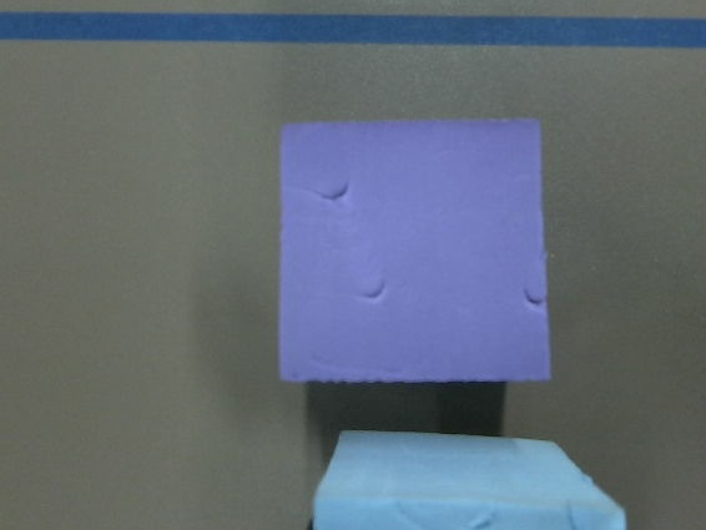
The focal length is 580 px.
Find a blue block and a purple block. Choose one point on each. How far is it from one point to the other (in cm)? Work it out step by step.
Blue block: pixel (469, 486), depth ≈ 12.5 cm
Purple block: pixel (414, 252), depth ≈ 13.1 cm
Offset across the image ≈ 5.2 cm
Depth offset = 13.1 - 12.5 = 0.6 cm
Distance = √(offset across the image² + depth offset²) = √(5.2² + 0.6²) = 5.2 cm
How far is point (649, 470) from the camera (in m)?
0.183
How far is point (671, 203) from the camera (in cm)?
18.8
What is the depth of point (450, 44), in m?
0.194
